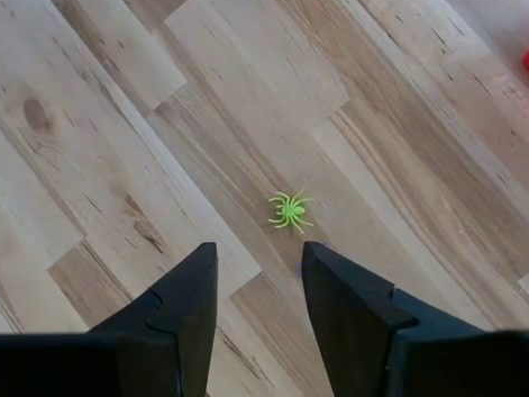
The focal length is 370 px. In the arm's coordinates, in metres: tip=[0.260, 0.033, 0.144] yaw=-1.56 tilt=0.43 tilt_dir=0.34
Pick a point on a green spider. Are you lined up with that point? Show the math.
Green spider: at (289, 209)
Where the gripper would land: (276, 230)
Error right in the picture: about 0.009 m
Error up in the picture: about 0.016 m
Picture right, in the arm's axes = (cos(yaw), sin(yaw)) = (cos(-1.56), sin(-1.56)) = (0.011, -1.000)
Picture up, in the arm's axes = (-sin(yaw), cos(yaw)) = (1.000, 0.011)
Move = error right * picture right + error up * picture up = 0.009 * (0.011, -1.000) + 0.016 * (1.000, 0.011) = (0.016, -0.009) m
Target = tip + move = (0.260, 0.033) + (0.016, -0.009) = (0.276, 0.024) m
Distance to move = sqrt(0.016^2 + (-0.009)^2) = 0.018 m
Lined up (within 0.02 m)? 0.018 < 0.02, so yes
